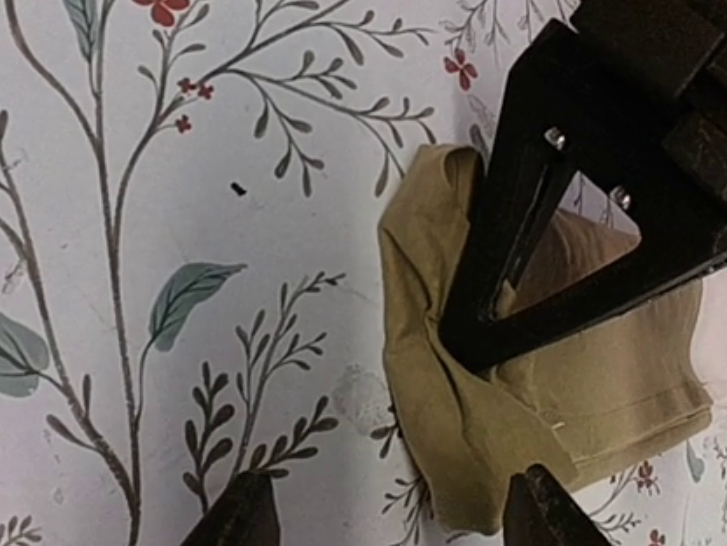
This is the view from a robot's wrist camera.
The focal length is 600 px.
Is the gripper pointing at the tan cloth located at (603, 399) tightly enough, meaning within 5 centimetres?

no

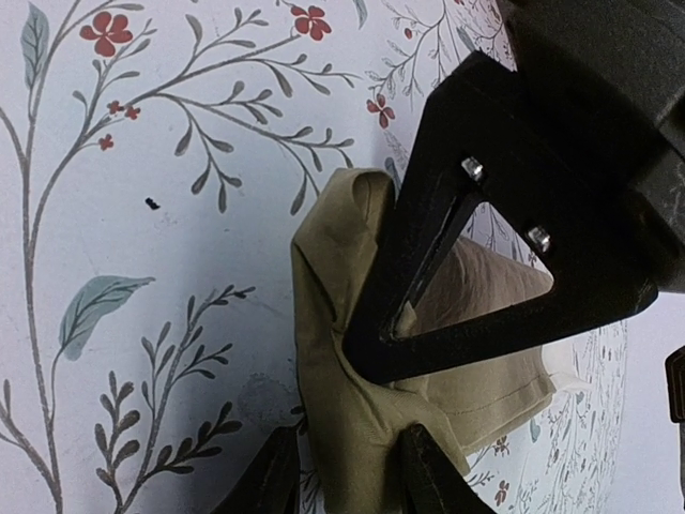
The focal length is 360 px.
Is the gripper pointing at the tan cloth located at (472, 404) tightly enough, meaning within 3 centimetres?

no

